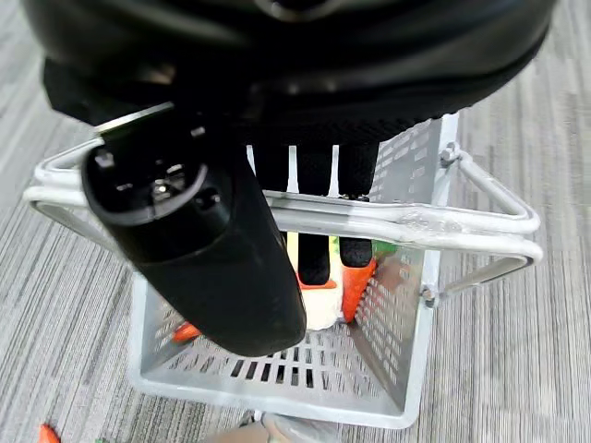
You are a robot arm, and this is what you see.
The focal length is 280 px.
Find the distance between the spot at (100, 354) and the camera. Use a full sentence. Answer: The spot at (100, 354) lies at roughly 22.6 inches from the camera.
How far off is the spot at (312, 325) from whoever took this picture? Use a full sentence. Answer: The distance from the camera to the spot at (312, 325) is 17.1 inches.
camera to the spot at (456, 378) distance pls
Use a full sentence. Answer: The depth of the spot at (456, 378) is 21.7 inches.
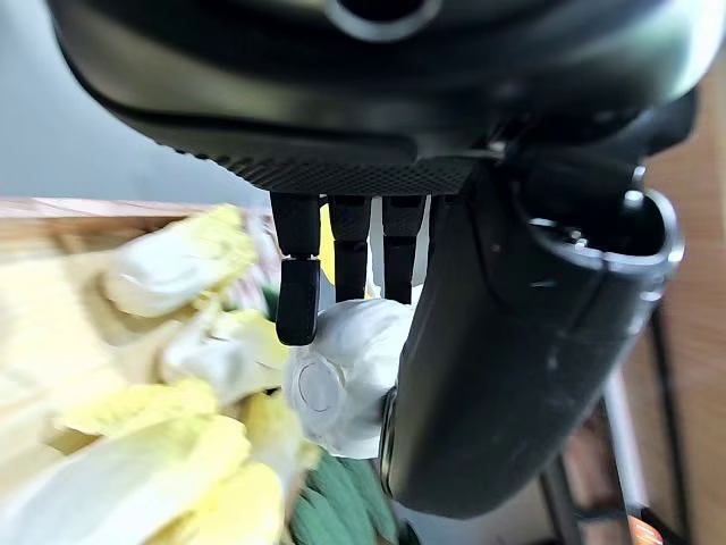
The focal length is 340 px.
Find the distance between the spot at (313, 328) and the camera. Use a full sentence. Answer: The spot at (313, 328) lies at roughly 5.9 inches from the camera.
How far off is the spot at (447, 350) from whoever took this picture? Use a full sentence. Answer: The distance from the camera to the spot at (447, 350) is 2.4 inches.
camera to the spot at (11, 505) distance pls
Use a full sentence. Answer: The depth of the spot at (11, 505) is 7.2 inches.
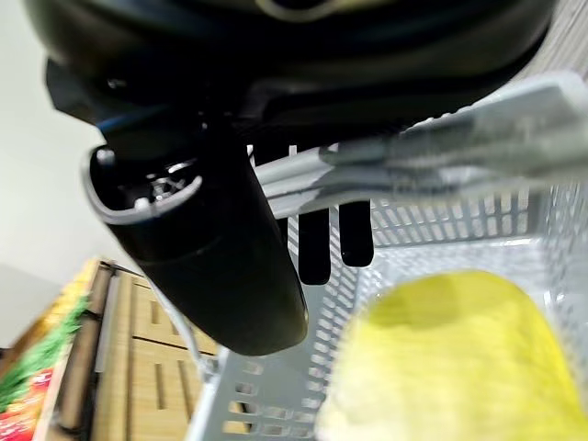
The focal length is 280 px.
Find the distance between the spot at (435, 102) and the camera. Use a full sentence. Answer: The spot at (435, 102) lies at roughly 2.4 inches from the camera.
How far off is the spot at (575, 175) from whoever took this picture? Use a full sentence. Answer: The distance from the camera to the spot at (575, 175) is 3.9 inches.
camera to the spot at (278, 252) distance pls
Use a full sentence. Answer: The depth of the spot at (278, 252) is 2.8 inches.
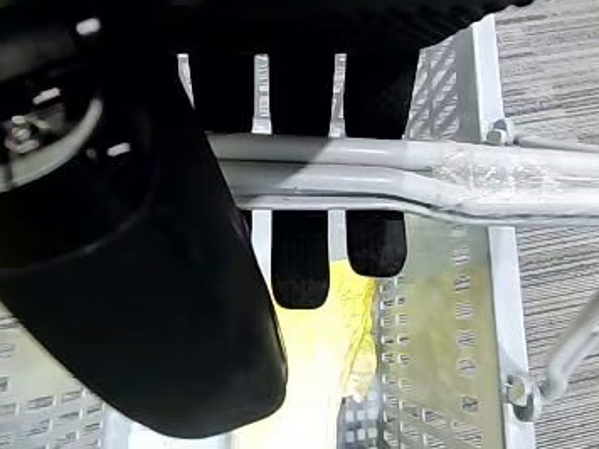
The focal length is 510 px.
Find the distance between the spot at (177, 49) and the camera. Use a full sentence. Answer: The spot at (177, 49) lies at roughly 2.6 inches from the camera.
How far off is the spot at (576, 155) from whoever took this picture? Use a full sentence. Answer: The distance from the camera to the spot at (576, 155) is 4.4 inches.
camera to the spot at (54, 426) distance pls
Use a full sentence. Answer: The depth of the spot at (54, 426) is 11.9 inches.
